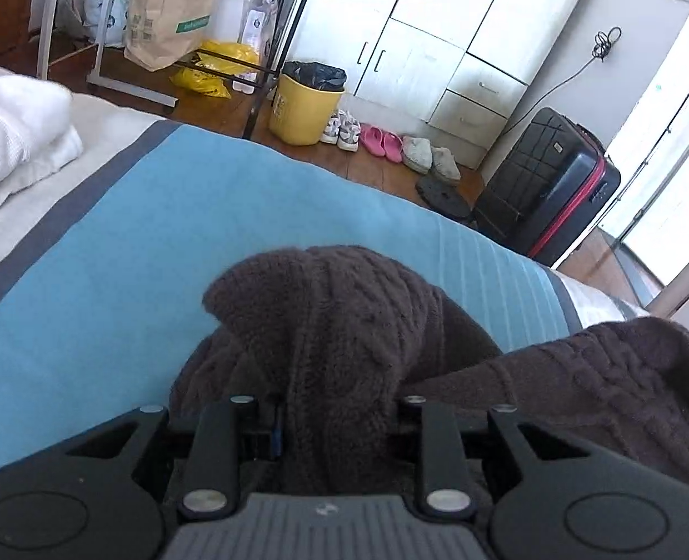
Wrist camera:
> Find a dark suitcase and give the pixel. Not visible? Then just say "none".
column 550, row 185
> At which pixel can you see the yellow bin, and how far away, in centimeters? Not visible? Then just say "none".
column 307, row 106, 131.0cm
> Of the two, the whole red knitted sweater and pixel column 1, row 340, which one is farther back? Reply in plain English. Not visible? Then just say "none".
none
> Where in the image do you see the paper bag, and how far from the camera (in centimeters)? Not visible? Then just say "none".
column 167, row 13, 104.0cm
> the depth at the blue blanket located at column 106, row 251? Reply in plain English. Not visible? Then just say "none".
Close to 26.5cm.
